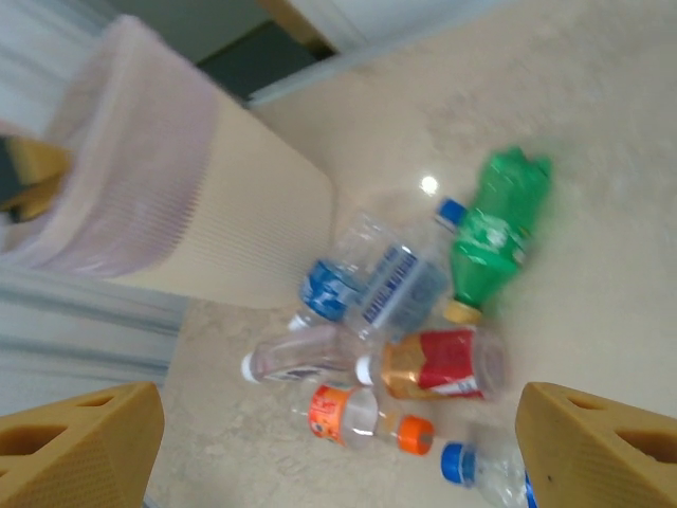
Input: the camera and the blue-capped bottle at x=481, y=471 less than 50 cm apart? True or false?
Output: True
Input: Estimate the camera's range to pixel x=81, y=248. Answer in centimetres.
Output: 35.1 cm
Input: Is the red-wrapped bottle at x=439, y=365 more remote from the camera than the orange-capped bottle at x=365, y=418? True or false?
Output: False
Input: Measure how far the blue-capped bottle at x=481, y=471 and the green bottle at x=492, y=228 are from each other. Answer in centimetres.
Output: 19.9 cm
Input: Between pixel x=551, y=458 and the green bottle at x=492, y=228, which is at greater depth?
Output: The green bottle at x=492, y=228
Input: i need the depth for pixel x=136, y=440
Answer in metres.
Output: 0.085 m
